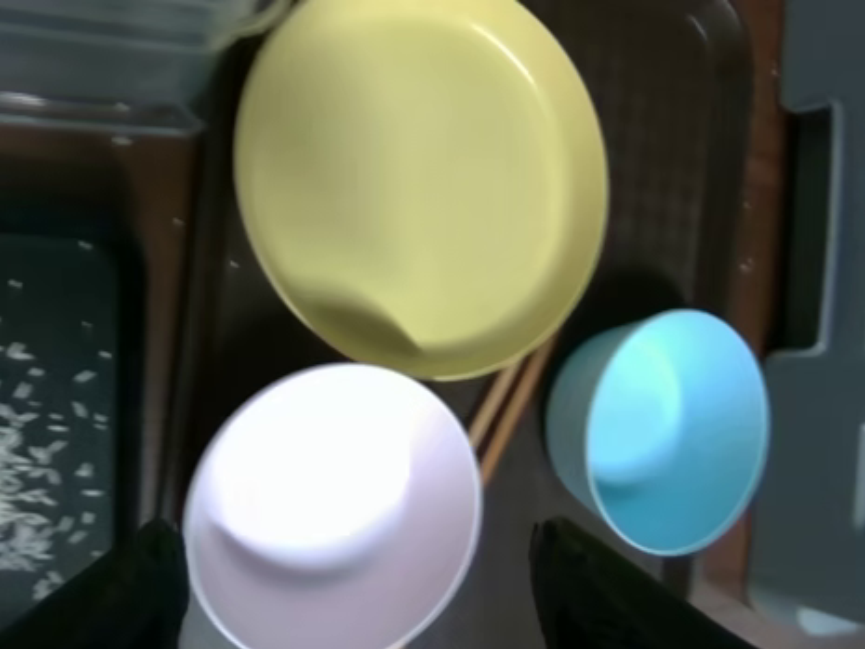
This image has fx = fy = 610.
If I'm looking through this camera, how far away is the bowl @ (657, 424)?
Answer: 34.3 cm
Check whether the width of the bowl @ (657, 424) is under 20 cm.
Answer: Yes
